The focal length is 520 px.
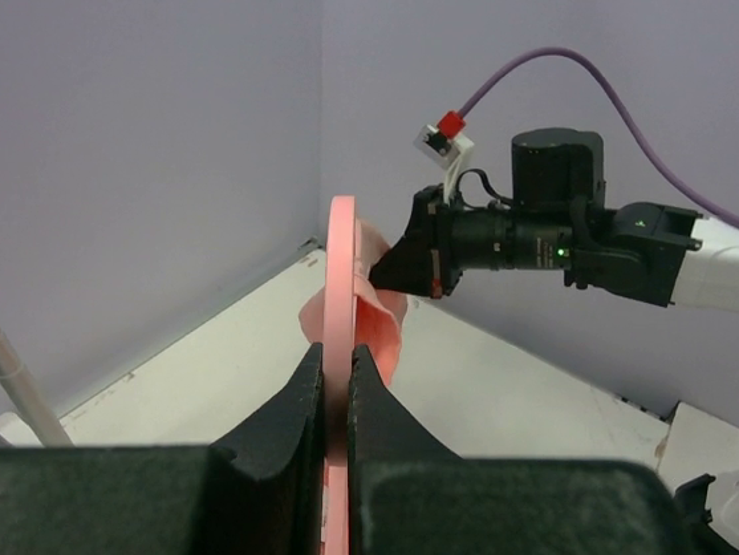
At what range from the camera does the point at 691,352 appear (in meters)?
0.76

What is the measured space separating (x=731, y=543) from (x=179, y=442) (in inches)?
24.76

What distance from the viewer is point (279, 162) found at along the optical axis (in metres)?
0.92

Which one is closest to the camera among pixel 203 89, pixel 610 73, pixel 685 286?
pixel 685 286

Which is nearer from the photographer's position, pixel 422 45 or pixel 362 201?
pixel 422 45

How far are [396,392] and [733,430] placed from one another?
0.51 meters

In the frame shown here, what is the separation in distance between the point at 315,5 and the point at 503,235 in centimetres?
59.8

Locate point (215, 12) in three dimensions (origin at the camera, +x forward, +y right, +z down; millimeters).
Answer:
(696, -206, -354)

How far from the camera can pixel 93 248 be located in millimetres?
681

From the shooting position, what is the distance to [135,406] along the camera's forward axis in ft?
2.38

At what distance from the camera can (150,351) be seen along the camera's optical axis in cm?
80.9

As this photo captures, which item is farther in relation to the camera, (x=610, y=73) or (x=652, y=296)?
(x=610, y=73)

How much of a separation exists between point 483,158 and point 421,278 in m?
0.40

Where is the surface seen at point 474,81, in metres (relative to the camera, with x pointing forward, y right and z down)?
(0.776, 0.156, -0.290)

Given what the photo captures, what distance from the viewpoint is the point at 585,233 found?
0.41 m

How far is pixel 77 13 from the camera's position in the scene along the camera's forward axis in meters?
0.56

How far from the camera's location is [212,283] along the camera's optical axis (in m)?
0.90
